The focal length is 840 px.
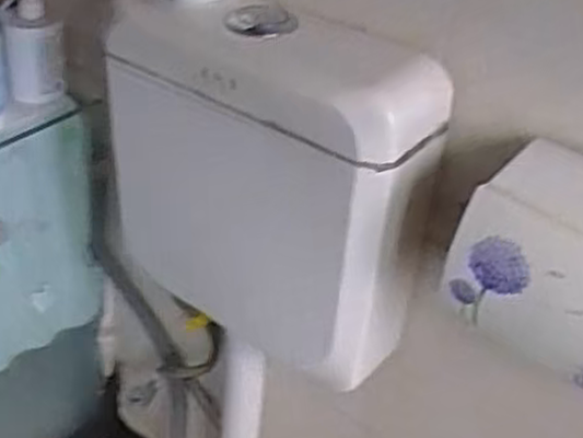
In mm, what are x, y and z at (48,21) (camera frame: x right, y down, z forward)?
(-299, -244, 1004)

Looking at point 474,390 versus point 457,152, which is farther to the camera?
point 474,390

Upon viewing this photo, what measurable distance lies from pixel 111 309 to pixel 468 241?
790mm

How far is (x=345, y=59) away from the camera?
75.4cm

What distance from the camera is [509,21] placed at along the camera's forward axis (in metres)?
0.727

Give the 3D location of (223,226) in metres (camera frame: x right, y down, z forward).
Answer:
(-0.083, 0.008, 1.026)

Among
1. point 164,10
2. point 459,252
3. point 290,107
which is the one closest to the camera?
point 459,252

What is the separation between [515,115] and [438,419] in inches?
15.84

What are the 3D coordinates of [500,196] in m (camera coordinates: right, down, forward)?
(0.150, -0.017, 0.650)

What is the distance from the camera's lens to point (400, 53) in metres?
0.755

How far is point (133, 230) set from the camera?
44.54 inches

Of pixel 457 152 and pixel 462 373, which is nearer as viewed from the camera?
pixel 457 152

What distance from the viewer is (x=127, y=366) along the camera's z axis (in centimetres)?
139.4

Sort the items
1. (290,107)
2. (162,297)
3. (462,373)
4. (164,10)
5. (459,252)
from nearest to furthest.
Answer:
(459,252)
(290,107)
(164,10)
(462,373)
(162,297)

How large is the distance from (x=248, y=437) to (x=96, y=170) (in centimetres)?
41.9

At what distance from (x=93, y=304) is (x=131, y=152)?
15.54 inches

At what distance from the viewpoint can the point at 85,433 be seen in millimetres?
1423

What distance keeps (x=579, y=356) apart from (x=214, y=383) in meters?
0.624

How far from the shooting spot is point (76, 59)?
3.459 ft

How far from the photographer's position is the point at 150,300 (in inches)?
46.99

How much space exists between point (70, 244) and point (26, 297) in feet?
0.330

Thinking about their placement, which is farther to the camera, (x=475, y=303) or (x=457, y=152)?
(x=457, y=152)

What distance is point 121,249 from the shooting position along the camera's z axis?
119.3 centimetres
